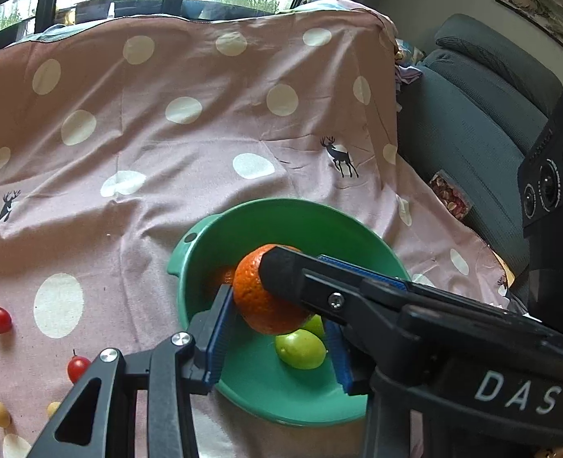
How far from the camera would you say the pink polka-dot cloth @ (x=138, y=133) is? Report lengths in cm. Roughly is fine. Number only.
34
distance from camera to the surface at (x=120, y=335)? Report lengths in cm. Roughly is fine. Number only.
17
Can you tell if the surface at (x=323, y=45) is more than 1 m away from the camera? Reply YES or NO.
NO
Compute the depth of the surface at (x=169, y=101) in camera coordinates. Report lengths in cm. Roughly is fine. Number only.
39
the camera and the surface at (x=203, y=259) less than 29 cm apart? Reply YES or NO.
YES
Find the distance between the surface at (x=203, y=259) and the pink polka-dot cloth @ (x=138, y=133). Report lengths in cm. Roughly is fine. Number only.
29
